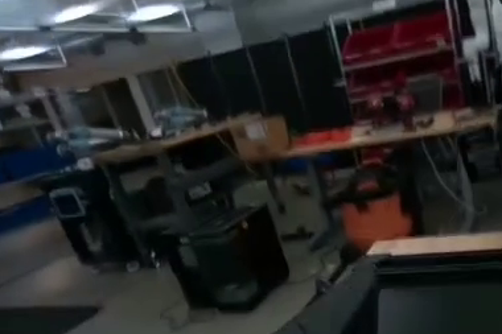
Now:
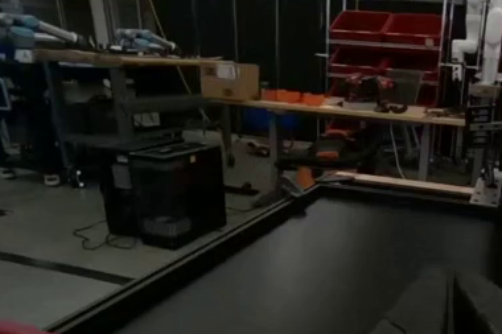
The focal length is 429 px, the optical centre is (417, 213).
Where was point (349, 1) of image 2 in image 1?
[353, 24]
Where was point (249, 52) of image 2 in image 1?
[274, 97]
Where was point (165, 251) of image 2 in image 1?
[242, 316]
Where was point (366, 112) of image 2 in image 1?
[394, 136]
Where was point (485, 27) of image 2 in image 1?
[492, 17]
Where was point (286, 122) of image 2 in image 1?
[322, 158]
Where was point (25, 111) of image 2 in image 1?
[97, 209]
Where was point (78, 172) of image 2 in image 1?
[153, 254]
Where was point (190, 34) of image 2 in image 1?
[218, 98]
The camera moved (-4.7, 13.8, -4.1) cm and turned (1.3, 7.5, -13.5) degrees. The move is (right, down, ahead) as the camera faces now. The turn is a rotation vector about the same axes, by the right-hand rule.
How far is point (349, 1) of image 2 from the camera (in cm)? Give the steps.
Same point in image 1: (353, 24)
Lens distortion: small
Corrected for the turn = (353, 24) rotated by (-1.3, -7.5, 13.5) degrees = (342, 15)
Disparity in y = 15 - 1 = 14 px
Pixels from centre = 15 - 213 = -198 px
Depth = (focal length * move down - pixels from centre * move ahead) / disparity = (429 * 13.8 - (-198) * (-4.1)) / 14 = (5920.2 - 811.8) / 14 = 5108.4 / 14 = 364.9 cm
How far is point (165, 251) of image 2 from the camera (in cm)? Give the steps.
Same point in image 1: (242, 316)
Lens distortion: small
Corrected for the turn = (242, 316) rotated by (-1.3, -7.5, 13.5) degrees = (149, 280)
Disparity in y = 280 - 251 = 29 px
Pixels from centre = 280 - 213 = 67 px
Depth = (focal length * move down - pixels from centre * move ahead) / disparity = (429 * 13.8 - 67 * (-4.1)) / 29 = (5920.2 - (-274.7)) / 29 = 6194.9 / 29 = 213.6 cm
